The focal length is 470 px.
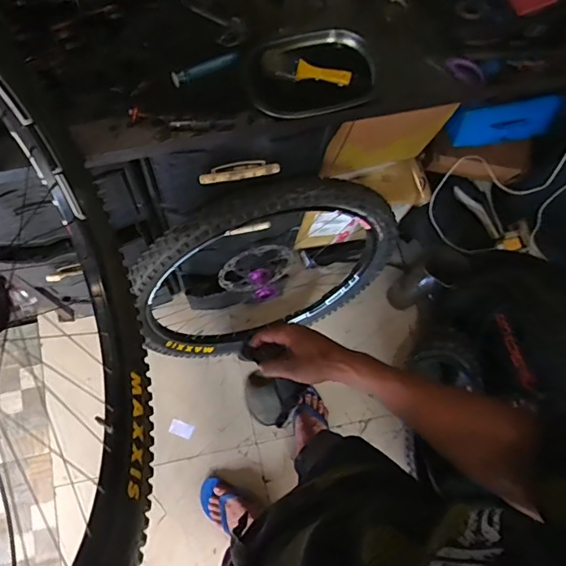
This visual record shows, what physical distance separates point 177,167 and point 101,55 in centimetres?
20.7

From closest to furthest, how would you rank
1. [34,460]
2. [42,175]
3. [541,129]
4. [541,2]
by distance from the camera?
[42,175]
[541,2]
[541,129]
[34,460]

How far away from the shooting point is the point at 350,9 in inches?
33.76

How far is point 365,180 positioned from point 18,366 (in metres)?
1.161

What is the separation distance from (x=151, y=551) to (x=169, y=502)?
13.9cm

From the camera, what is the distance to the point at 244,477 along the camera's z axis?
1.358 meters

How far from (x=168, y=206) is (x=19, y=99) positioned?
400mm

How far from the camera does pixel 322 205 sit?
37.69 inches

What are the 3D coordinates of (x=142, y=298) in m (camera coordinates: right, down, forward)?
(-0.305, 0.034, 0.989)

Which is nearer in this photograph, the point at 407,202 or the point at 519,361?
the point at 407,202

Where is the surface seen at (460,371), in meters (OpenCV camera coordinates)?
(0.473, 0.242, 1.343)

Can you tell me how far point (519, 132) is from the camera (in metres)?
1.171

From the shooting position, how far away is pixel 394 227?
114.1 cm

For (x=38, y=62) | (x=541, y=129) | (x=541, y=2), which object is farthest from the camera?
(x=541, y=129)

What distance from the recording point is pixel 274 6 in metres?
0.814

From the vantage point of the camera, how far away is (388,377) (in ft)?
1.853

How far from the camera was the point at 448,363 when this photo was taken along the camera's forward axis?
1.345 m

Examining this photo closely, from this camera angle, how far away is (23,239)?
84.5 centimetres

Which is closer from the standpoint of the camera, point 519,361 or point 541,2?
point 541,2

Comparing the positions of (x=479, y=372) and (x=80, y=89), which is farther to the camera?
(x=479, y=372)

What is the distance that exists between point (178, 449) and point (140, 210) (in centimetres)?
80.6

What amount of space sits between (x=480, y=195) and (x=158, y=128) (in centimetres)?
97.8

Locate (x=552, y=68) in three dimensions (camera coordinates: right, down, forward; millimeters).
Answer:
(476, -383, 908)
